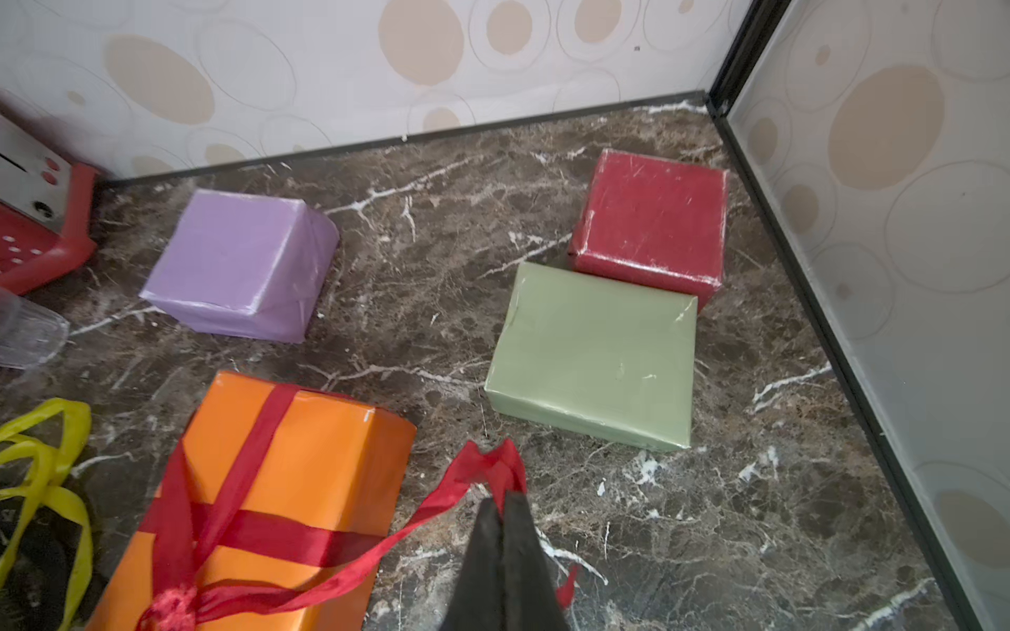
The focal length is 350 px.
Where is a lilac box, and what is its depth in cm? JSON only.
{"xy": [243, 264], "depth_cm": 35.7}
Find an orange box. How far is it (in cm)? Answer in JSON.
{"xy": [334, 465], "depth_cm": 24.6}
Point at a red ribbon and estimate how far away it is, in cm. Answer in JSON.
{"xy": [187, 606], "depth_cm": 21.1}
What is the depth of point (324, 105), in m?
0.50
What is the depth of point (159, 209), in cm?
49.5
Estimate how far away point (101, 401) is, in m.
0.39
